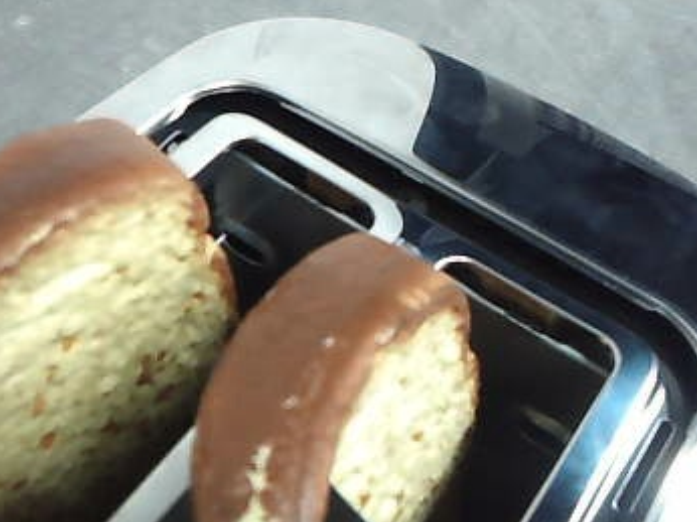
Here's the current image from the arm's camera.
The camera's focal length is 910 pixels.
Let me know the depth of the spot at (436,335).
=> 135mm.
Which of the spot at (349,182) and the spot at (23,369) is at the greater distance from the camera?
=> The spot at (349,182).
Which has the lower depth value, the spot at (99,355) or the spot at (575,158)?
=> The spot at (99,355).
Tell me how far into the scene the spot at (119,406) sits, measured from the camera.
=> 160mm.
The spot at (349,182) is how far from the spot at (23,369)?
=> 85mm.
